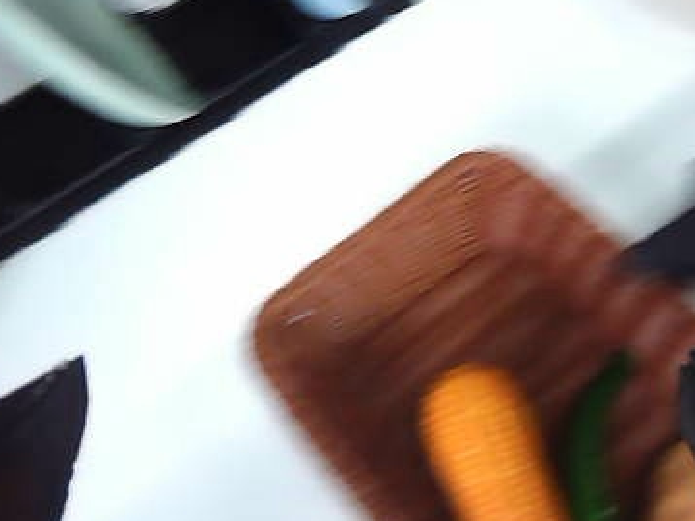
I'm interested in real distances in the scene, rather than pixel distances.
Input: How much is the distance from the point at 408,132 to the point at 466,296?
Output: 0.140 m
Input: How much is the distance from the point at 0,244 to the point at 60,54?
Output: 0.175 m
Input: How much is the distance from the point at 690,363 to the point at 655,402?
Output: 0.362 m
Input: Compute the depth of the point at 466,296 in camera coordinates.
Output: 0.528 m
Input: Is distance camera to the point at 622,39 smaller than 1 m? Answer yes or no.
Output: yes
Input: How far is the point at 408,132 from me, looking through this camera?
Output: 0.607 m
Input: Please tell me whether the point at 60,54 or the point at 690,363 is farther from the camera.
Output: the point at 60,54
